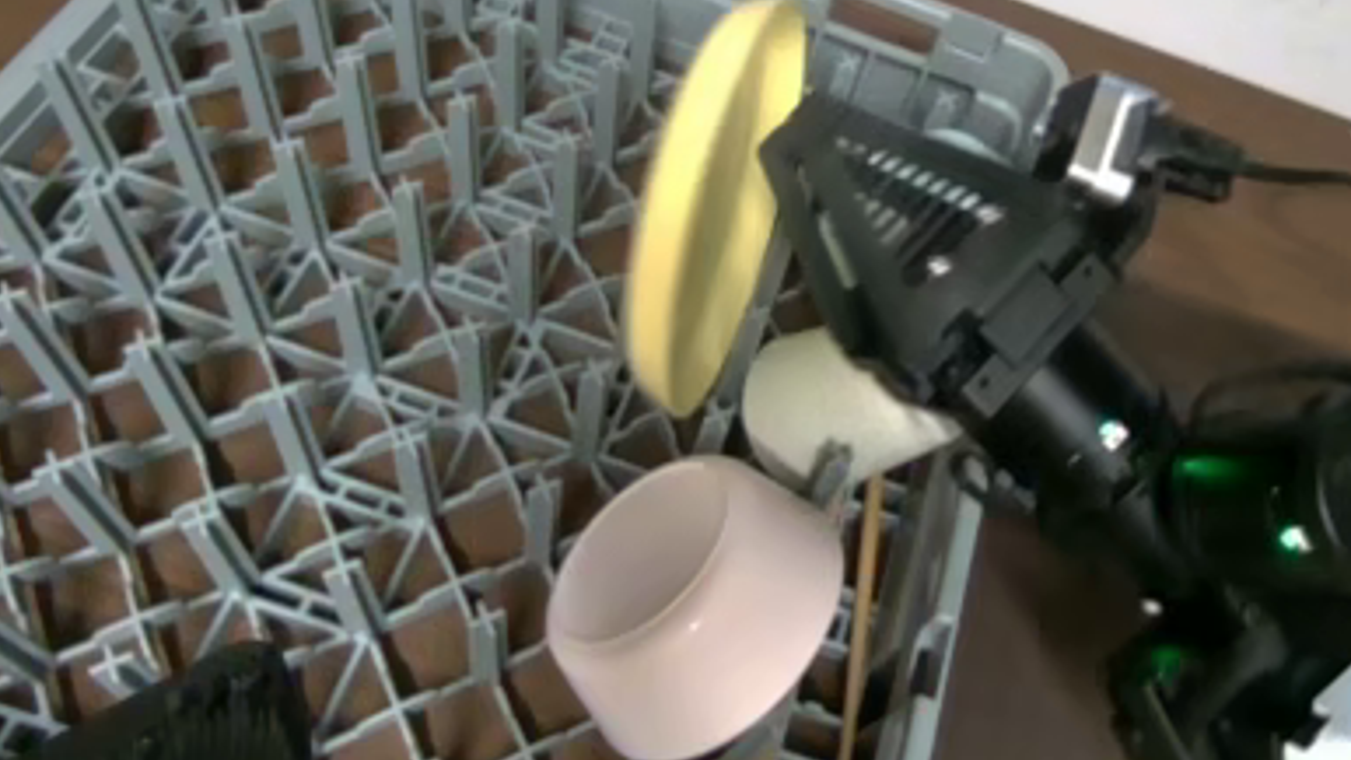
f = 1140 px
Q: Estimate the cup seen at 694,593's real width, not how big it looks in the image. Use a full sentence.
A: The cup seen at 694,593 measures 10.7 cm across.
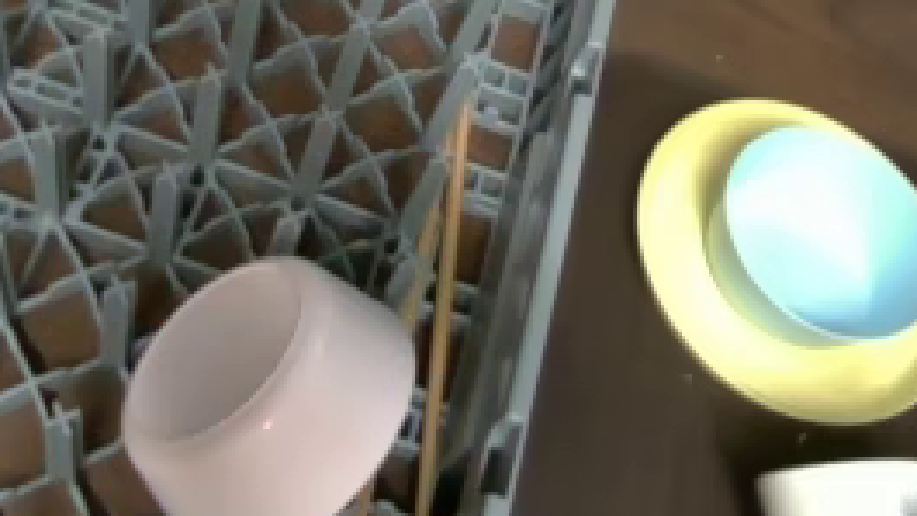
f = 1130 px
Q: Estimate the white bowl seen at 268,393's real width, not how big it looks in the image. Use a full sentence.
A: The white bowl seen at 268,393 measures 10.9 cm across.
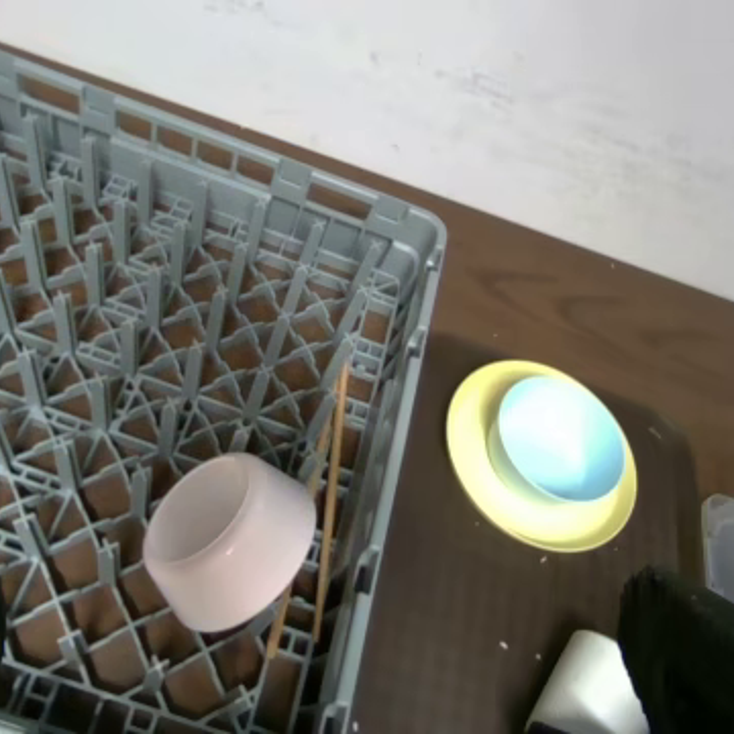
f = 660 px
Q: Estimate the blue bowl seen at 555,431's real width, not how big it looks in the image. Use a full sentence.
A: The blue bowl seen at 555,431 measures 11.8 cm across.
